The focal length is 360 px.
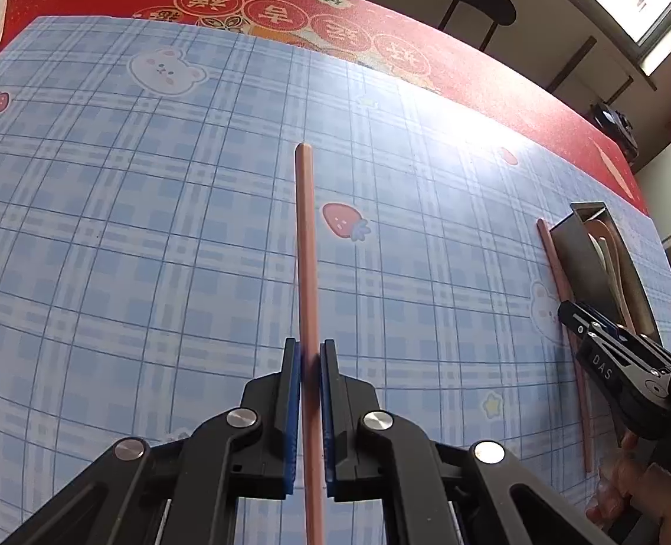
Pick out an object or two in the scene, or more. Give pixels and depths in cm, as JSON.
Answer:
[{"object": "blue plaid mat", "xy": [74, 247], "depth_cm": 14.7}, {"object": "pink chopstick", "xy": [308, 247], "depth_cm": 14.0}, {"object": "red tablecloth", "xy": [428, 33], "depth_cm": 41.4}]

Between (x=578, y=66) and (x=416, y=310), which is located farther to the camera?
(x=578, y=66)

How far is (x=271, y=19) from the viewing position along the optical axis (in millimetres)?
294

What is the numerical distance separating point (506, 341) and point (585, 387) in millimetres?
100

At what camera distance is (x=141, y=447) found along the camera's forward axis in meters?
0.065

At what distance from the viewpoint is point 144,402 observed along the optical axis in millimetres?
134

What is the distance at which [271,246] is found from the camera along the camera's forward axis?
0.189m

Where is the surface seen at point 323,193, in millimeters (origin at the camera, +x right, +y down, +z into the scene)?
(-7, -48, 217)

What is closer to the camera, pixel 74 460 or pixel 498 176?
pixel 74 460

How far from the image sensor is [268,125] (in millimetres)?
225

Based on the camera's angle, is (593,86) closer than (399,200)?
No

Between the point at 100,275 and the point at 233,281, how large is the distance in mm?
68

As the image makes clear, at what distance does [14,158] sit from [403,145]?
27.6cm

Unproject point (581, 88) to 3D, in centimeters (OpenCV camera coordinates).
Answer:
(110.8, -78.2, 117.7)

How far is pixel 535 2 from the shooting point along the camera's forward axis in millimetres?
873

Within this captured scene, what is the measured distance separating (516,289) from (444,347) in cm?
9.0

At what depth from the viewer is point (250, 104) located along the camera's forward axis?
0.229 meters

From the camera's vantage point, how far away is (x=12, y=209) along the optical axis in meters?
0.138
